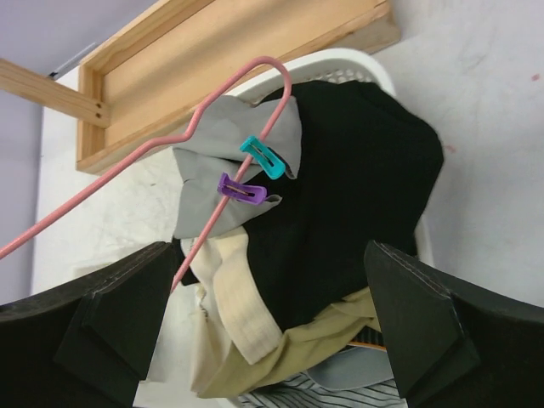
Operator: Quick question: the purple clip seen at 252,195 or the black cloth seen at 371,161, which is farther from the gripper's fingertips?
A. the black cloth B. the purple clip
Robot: A.
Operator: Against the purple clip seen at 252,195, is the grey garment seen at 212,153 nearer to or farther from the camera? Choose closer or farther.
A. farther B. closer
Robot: A.
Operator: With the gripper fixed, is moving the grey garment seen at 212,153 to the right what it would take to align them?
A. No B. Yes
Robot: B.
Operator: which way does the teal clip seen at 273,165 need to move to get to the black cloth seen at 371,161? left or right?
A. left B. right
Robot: B.
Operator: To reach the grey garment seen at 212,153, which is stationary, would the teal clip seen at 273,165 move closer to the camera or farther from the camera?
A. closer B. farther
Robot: B.
